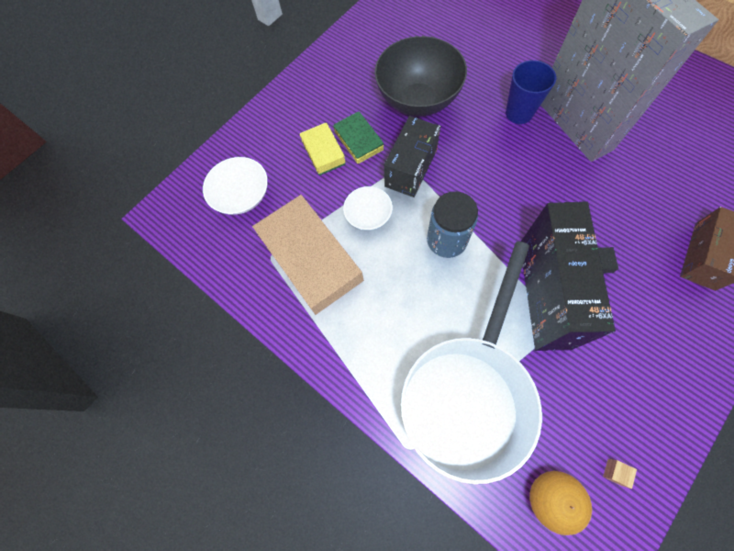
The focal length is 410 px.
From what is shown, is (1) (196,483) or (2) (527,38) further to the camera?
(1) (196,483)

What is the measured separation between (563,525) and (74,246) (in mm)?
1869

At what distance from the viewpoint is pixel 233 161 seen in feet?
2.850

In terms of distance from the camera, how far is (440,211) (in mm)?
698

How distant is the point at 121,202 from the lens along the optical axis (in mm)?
1714

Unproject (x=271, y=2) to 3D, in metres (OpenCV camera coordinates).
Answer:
(-0.453, -1.289, 1.941)

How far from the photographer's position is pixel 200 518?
1.293m

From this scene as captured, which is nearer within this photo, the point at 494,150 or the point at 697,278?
the point at 697,278

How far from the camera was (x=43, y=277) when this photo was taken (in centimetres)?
161.5

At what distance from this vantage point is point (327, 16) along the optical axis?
2.016m

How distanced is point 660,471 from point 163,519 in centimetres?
136.2

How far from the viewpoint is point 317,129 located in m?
0.887

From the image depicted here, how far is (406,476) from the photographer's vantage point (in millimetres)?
1301

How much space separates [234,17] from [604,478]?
2369 millimetres

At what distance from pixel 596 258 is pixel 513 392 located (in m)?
0.254

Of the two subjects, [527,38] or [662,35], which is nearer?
[662,35]

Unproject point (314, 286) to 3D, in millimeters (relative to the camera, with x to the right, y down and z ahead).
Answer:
(-95, 19, 743)
